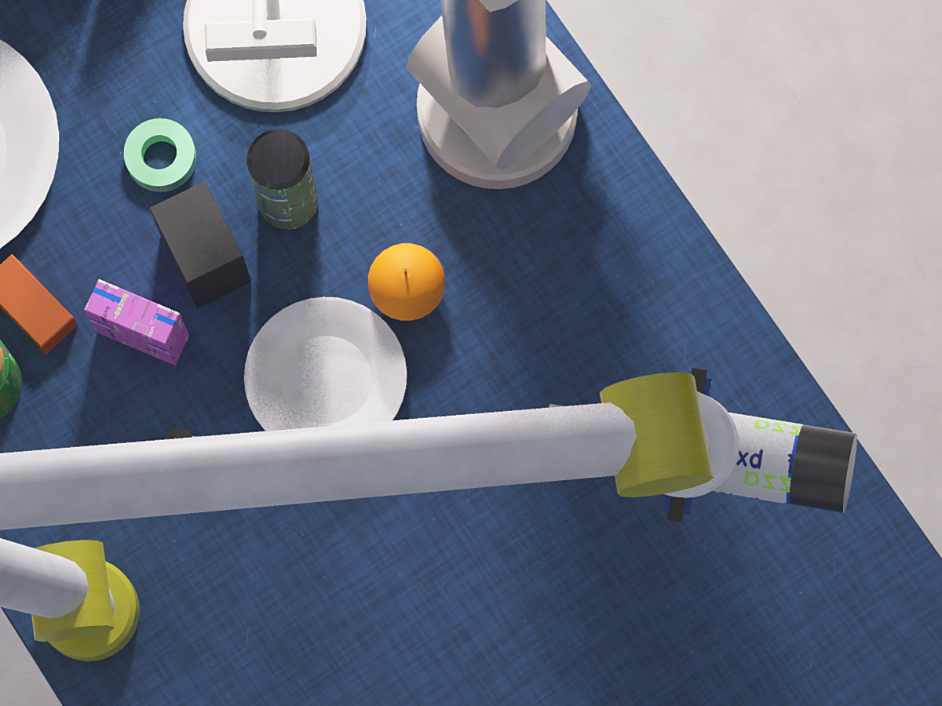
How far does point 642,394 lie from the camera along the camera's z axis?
179.8cm

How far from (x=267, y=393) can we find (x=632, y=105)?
1144 mm

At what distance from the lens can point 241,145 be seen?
2.423 metres

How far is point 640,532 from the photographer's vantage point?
234.5 cm

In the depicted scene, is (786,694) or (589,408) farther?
(786,694)

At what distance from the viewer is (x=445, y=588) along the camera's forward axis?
2.334 meters

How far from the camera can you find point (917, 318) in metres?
3.323

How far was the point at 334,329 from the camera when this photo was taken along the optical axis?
237.8 centimetres

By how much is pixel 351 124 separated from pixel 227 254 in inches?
7.79

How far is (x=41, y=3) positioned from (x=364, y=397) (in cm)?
46.9

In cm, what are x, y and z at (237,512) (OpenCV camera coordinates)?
(-20.2, 13.8, 234.9)

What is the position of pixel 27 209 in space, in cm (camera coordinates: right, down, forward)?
(-39.0, -12.6, 238.8)

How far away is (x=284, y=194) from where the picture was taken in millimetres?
2294

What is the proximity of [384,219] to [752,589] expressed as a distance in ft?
1.505

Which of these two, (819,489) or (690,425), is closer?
(690,425)

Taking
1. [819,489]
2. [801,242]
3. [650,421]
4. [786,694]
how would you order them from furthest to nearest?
1. [801,242]
2. [786,694]
3. [819,489]
4. [650,421]

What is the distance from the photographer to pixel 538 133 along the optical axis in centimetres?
233.0
